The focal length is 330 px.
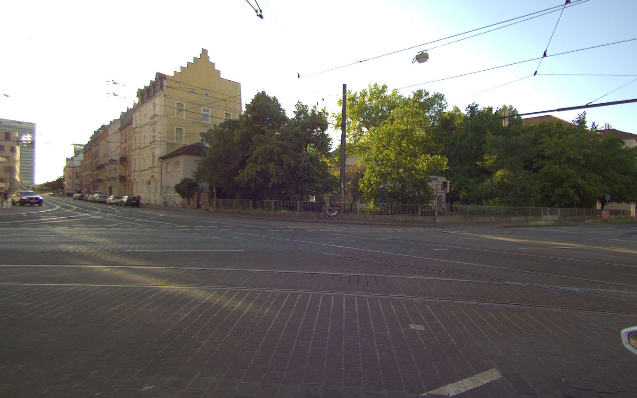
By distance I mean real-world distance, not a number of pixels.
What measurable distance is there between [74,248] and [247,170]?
17.9m

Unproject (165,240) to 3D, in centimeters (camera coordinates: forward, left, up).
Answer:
(1018, 486, -116)

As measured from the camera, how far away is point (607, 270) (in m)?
7.71

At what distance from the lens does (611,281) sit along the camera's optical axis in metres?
6.66

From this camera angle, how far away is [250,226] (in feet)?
52.3

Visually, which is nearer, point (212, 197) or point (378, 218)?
point (378, 218)

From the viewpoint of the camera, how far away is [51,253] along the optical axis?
7445 mm

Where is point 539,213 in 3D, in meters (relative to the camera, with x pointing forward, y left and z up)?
(34.14, -22.84, -1.25)

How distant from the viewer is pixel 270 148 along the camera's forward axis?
1086 inches

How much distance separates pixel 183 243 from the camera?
9.83 meters

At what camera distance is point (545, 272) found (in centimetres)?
731

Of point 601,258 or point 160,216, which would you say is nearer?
point 601,258

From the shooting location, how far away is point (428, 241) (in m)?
12.4

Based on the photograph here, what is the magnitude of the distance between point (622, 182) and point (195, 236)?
52.5 metres

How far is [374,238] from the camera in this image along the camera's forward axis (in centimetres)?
1267

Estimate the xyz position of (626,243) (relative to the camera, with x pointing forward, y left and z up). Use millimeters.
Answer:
(13417, -12544, -1661)

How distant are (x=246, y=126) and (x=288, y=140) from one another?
242 inches

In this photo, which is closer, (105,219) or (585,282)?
(585,282)

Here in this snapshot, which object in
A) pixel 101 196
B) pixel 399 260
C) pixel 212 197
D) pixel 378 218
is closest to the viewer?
pixel 399 260

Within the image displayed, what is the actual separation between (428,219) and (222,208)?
61.6 ft

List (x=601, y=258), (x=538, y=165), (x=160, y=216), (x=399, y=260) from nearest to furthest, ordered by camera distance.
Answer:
1. (x=399, y=260)
2. (x=601, y=258)
3. (x=160, y=216)
4. (x=538, y=165)

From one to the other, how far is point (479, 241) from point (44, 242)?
1434cm

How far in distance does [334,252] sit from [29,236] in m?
9.11
